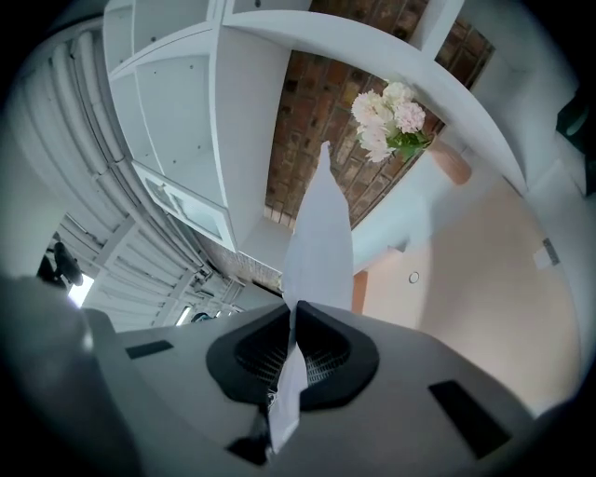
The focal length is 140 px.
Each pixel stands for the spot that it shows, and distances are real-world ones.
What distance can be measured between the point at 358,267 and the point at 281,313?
1.362ft

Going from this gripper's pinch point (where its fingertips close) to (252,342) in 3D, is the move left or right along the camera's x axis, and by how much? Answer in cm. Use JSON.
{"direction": "left", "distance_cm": 1.8}

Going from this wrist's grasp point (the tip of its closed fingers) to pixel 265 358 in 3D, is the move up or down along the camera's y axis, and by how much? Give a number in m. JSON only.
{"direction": "down", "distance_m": 0.024}

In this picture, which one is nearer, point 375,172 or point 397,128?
point 397,128

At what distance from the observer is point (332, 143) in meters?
0.43

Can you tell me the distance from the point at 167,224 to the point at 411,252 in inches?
86.34

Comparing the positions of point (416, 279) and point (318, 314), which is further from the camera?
point (416, 279)

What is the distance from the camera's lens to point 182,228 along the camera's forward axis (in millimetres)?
1698

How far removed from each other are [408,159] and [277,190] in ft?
1.85

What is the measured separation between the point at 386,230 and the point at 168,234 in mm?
2245

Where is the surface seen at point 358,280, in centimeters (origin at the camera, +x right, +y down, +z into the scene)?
(20.8, 15.5, 46.4)

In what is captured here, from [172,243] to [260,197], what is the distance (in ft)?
6.40

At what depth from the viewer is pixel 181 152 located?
40.5cm

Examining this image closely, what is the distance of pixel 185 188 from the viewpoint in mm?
394

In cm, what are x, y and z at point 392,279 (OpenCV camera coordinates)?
(25.7, 12.0, 34.4)

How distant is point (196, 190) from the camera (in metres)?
0.40

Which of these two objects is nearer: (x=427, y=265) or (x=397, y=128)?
(x=397, y=128)

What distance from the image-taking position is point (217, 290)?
142.99 inches

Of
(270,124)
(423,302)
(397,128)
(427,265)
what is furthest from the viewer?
(270,124)

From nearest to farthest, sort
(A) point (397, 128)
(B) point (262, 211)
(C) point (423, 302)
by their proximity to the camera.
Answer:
1. (A) point (397, 128)
2. (C) point (423, 302)
3. (B) point (262, 211)

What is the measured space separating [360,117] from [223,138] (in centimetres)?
27.3

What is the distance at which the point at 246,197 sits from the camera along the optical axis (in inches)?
18.56

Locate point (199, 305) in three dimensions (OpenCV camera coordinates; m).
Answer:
(-2.779, 1.916, 3.268)

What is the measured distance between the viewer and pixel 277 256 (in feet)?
2.19

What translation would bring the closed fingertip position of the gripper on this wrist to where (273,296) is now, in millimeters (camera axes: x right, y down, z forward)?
(-472, 1054, 2367)

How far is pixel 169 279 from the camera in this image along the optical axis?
2155mm

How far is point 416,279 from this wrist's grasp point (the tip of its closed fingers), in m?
0.32
